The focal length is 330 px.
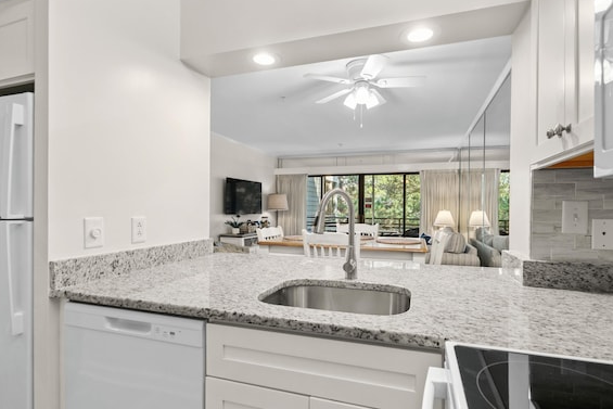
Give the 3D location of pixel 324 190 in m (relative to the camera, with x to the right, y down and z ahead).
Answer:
(0.45, -0.33, 7.89)

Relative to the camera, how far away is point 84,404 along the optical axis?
3.90ft

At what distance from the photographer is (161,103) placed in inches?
65.3

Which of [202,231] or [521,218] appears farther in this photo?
[202,231]

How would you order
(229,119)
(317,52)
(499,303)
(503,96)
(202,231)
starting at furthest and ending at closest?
1. (229,119)
2. (503,96)
3. (202,231)
4. (317,52)
5. (499,303)

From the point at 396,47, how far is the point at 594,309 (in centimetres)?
130

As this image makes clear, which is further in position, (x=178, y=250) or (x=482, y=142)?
(x=482, y=142)

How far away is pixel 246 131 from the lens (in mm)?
5384

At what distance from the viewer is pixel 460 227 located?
5787 millimetres

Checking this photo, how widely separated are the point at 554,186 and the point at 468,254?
1371 mm

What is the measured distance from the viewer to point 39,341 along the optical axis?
123 cm

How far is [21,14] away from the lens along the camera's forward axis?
127 cm

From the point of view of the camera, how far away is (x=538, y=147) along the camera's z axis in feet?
3.61

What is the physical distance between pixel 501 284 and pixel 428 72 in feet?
7.66

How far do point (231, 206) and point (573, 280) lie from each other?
515 centimetres

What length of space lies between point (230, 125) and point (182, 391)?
437 cm

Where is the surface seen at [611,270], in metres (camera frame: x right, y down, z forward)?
(1.09, 0.24, 1.14)

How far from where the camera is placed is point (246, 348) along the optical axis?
967 millimetres

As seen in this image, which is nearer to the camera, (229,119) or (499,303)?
(499,303)

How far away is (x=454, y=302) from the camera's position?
1.06 metres

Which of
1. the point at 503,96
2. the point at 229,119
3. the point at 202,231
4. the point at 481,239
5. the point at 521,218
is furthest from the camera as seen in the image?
the point at 229,119

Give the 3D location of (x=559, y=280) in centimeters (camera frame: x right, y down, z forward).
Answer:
(93, 28, 119)

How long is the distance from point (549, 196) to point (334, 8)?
1.15 metres
